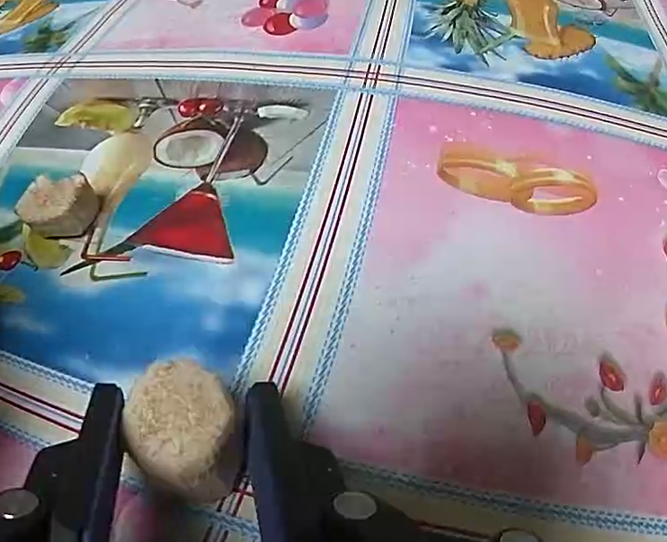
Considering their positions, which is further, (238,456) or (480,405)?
(480,405)

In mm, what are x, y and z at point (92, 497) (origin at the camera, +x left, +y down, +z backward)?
(34, 34, -70)

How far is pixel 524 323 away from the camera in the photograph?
0.14 metres

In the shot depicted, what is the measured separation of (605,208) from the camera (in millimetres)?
162

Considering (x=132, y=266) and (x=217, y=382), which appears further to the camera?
(x=132, y=266)

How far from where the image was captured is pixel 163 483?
9.9cm

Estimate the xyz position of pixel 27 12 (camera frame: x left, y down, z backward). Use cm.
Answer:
(17.5, -15.9, -26.9)

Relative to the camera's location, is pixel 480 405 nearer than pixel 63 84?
Yes

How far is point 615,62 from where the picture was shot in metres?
0.21

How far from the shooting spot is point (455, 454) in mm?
122

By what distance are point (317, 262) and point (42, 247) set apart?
0.290 feet

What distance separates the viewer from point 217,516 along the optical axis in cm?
11.4

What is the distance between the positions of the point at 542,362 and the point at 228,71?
0.517 feet

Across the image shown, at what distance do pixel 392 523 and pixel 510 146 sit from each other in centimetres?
13.8

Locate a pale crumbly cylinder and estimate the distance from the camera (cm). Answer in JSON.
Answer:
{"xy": [180, 440], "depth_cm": 9.4}

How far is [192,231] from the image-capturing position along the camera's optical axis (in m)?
0.16

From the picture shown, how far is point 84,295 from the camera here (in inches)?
5.85

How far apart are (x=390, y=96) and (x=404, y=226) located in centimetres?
6.0
